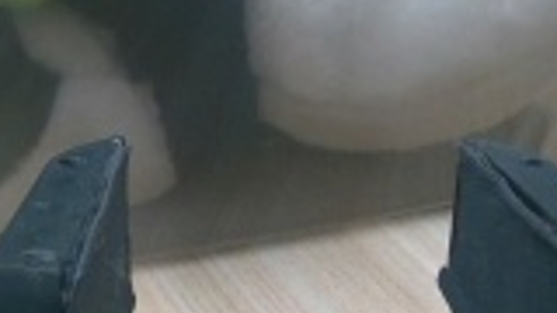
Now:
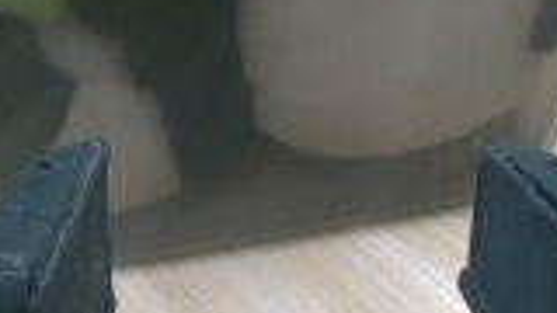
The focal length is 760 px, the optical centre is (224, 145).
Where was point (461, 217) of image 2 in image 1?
hidden
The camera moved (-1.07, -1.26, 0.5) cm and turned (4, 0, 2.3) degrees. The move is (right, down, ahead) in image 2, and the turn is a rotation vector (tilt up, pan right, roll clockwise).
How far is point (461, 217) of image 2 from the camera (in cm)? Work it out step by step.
In image 1: hidden, so can't triangulate
Depth by eye ~ 22.4 cm
